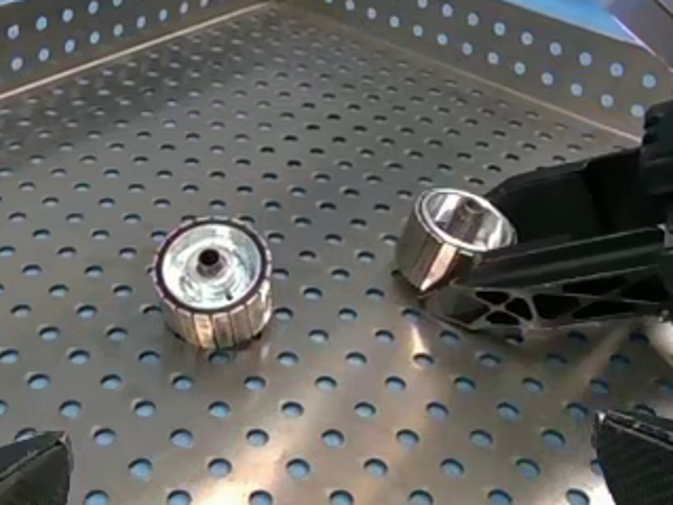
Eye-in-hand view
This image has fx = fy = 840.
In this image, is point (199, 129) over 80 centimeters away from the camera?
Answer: No.
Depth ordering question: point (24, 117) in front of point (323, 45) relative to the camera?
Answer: Yes.
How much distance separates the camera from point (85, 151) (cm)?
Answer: 33.2 centimeters.
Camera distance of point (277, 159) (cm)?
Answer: 34.2 centimeters.
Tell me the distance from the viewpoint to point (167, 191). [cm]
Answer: 31.5 centimeters.
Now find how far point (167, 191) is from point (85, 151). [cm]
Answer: 4.4 centimeters.
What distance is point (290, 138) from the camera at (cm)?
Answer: 36.0 centimeters.
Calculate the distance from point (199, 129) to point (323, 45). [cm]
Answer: 11.0 centimeters.
